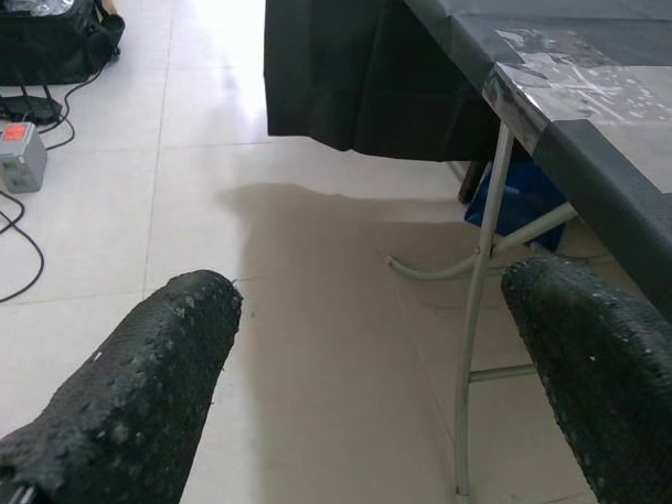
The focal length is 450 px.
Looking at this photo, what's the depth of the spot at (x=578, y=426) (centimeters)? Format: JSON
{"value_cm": 7.3}
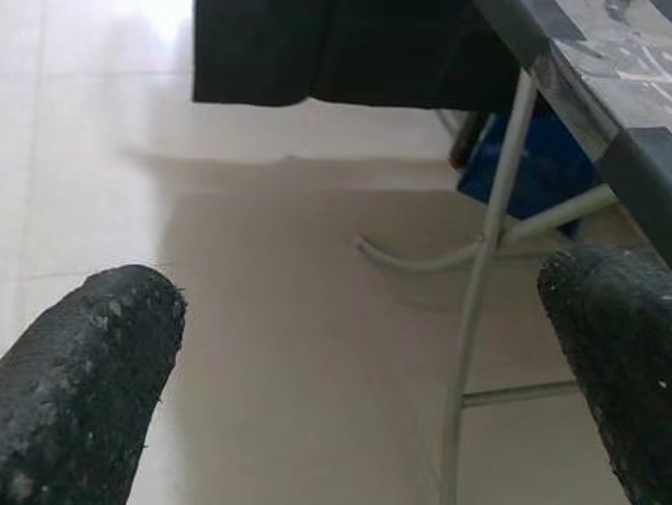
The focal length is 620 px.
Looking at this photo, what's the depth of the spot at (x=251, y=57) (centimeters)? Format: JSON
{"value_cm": 89.4}
